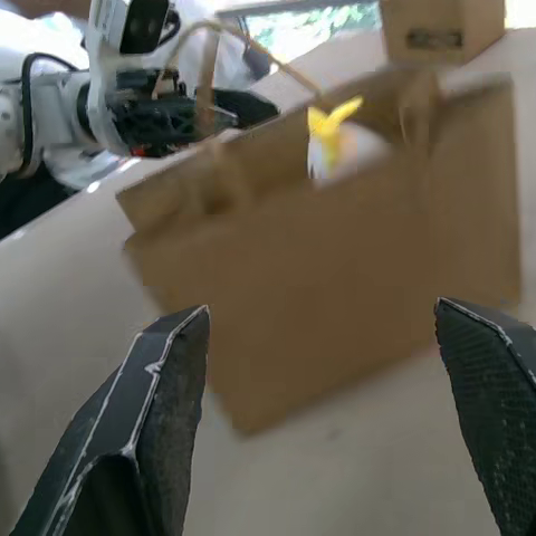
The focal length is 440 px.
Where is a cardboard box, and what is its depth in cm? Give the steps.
Pixel: (423, 30)
Edges: (383, 31), (505, 31)
Apparent size = 505 - 383 = 122 px
Physical size ≈ 15.6 cm
Distance = focal length * physical size / apparent size = 440 * 15.6 / 122 = 56.3 cm
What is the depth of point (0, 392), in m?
0.37
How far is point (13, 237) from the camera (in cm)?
60.5
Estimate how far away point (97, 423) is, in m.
0.06
